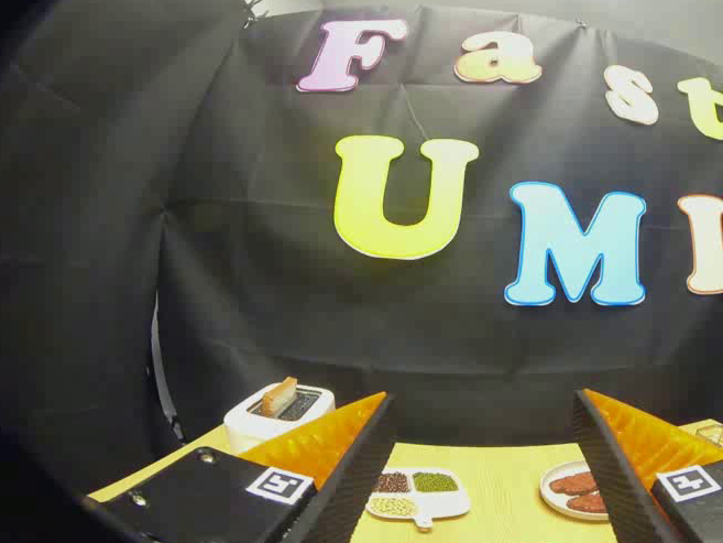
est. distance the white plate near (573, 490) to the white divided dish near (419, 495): 23.0 centimeters.
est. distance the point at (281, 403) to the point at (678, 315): 83.9 centimeters.
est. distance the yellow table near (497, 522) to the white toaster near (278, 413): 35.2 centimeters.
